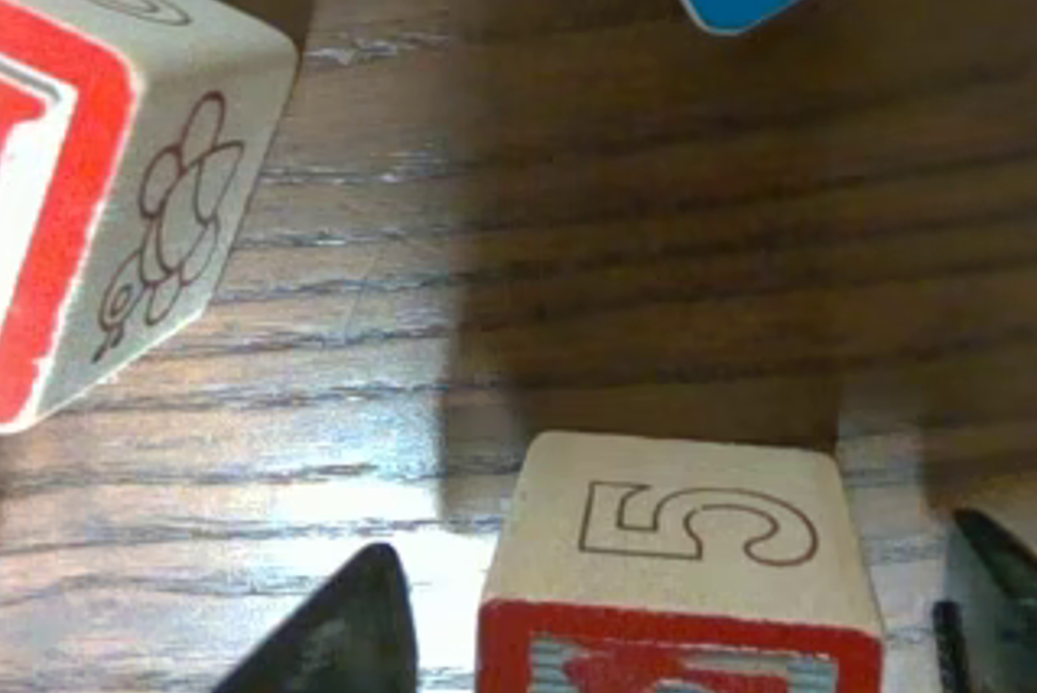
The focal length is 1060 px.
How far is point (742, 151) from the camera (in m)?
0.099
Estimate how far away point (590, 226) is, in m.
0.101
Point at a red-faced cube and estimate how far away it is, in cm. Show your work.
Pixel: (681, 616)
Edge pixels: (482, 629), (879, 629)
Apparent span = 879 − 482 = 397 px
Physical span ≈ 2.9 cm
Distance = focal length × physical span / apparent span = 1060 × 2.9 / 397 = 7.7 cm
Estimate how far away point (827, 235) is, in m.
0.100
